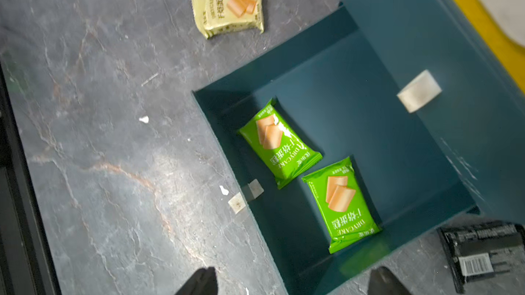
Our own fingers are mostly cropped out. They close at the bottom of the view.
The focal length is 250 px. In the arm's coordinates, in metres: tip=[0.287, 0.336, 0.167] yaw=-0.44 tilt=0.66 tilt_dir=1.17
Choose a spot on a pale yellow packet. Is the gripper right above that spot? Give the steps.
Pale yellow packet: pixel (229, 10)
Going straight down, the gripper lands at: (299, 225)
Offset right in the picture ≈ -0.076 m
Offset up in the picture ≈ 0.214 m
Picture right, in the arm's axes = (cos(yaw), sin(yaw)) = (cos(-0.44), sin(-0.44)) = (0.905, -0.426)
Picture up, in the arm's axes = (-sin(yaw), cos(yaw)) = (0.426, 0.905)
Move = offset right · picture right + offset up · picture up = -0.076 · (0.905, -0.426) + 0.214 · (0.426, 0.905) = (0.022, 0.226) m
Goal = tip + move = (0.287, 0.336) + (0.022, 0.226) = (0.309, 0.562) m
Length of the move = √(0.022² + 0.226²) = 0.227 m
Lined up (within 0.02 m)? 0.227 ≥ 0.02, so no
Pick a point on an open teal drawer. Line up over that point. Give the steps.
Open teal drawer: pixel (365, 103)
Going straight down, the gripper lands at: (299, 225)
Offset right in the picture ≈ 0.070 m
Offset up in the picture ≈ 0.116 m
Picture right, in the arm's axes = (cos(yaw), sin(yaw)) = (cos(-0.44), sin(-0.44)) = (0.905, -0.426)
Picture up, in the arm's axes = (-sin(yaw), cos(yaw)) = (0.426, 0.905)
Move = offset right · picture right + offset up · picture up = 0.070 · (0.905, -0.426) + 0.116 · (0.426, 0.905) = (0.113, 0.075) m
Goal = tip + move = (0.287, 0.336) + (0.113, 0.075) = (0.400, 0.411) m
Length of the move = √(0.113² + 0.075²) = 0.136 m
Lined up before moving (within 0.02 m)? 0.136 ≥ 0.02, so no
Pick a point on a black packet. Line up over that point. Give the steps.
Black packet: pixel (490, 253)
Going straight down, the gripper lands at: (299, 225)
Offset right in the picture ≈ 0.173 m
Offset up in the picture ≈ -0.019 m
Picture right, in the arm's axes = (cos(yaw), sin(yaw)) = (cos(-0.44), sin(-0.44)) = (0.905, -0.426)
Picture up, in the arm's axes = (-sin(yaw), cos(yaw)) = (0.426, 0.905)
Move = offset right · picture right + offset up · picture up = 0.173 · (0.905, -0.426) + (-0.019) · (0.426, 0.905) = (0.148, -0.091) m
Goal = tip + move = (0.287, 0.336) + (0.148, -0.091) = (0.435, 0.245) m
Length of the move = √(0.148² + (-0.091)²) = 0.174 m
Lined up before moving (within 0.02 m)? 0.174 ≥ 0.02, so no
